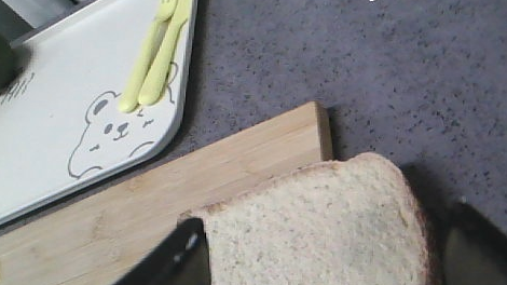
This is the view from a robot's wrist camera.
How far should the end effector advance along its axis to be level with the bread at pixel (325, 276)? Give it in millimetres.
approximately 99 millimetres
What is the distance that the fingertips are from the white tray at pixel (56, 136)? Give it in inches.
approximately 17.5 inches
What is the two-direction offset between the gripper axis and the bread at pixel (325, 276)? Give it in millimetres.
left 2 millimetres and down 85 millimetres
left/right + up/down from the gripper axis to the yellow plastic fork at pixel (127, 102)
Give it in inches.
left 6.6 inches and down 3.3 inches
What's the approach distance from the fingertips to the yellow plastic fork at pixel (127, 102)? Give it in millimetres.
approximately 324 millimetres
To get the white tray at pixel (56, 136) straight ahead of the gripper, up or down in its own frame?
down
